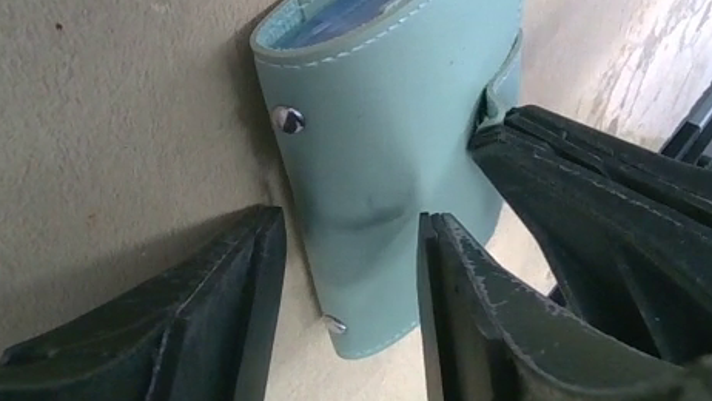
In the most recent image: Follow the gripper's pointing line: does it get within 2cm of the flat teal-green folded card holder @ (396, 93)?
no
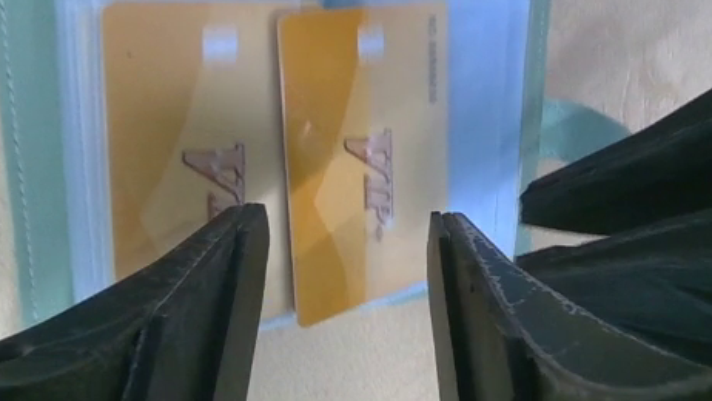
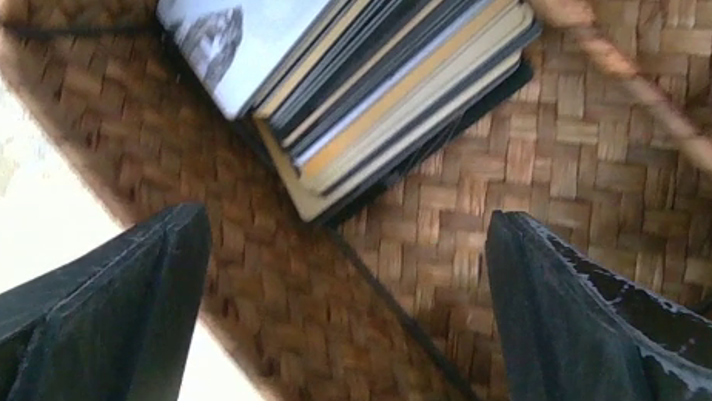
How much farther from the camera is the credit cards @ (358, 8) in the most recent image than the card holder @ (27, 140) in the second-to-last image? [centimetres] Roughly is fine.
4
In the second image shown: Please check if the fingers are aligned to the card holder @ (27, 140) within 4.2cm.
no
